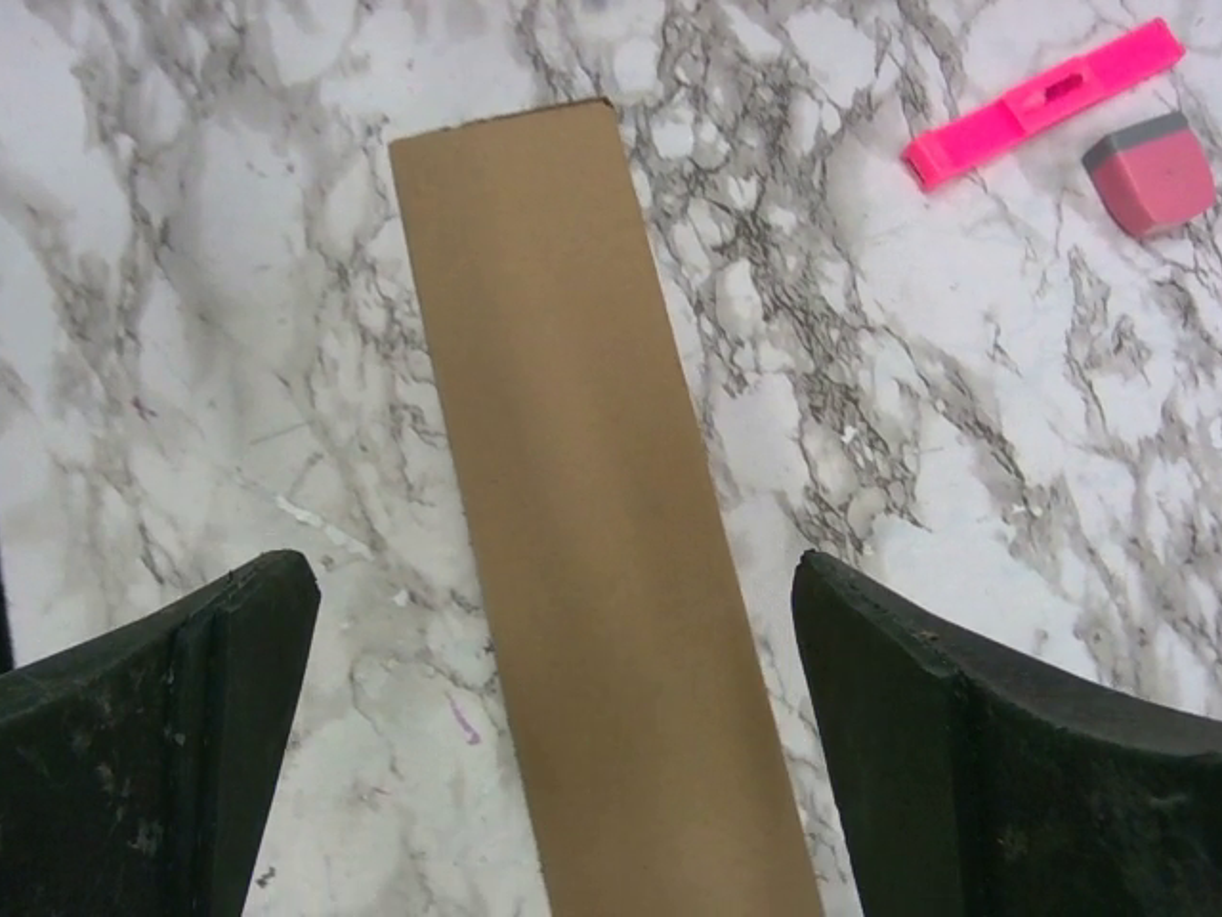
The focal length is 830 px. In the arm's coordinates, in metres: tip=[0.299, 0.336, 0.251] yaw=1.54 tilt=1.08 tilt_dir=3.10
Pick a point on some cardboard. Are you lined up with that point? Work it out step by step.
Cardboard: at (638, 711)
Where the gripper would land if lowered straight down: (552, 586)
Error right in the image ≈ 0.020 m
Error up in the image ≈ -0.028 m
Image right, in the arm's axes = (cos(yaw), sin(yaw)) = (cos(1.54), sin(1.54)) = (0.031, 1.000)
Image up, in the arm's axes = (-sin(yaw), cos(yaw)) = (-1.000, 0.031)
Move = error right · image right + error up · image up = 0.020 · (0.031, 1.000) + (-0.028) · (-1.000, 0.031) = (0.029, 0.019) m
Target = tip + move = (0.299, 0.336) + (0.029, 0.019) = (0.328, 0.355) m
Distance to move = √(0.029² + 0.019²) = 0.035 m
Lined up (within 0.02 m)? 0.035 ≥ 0.02, so no
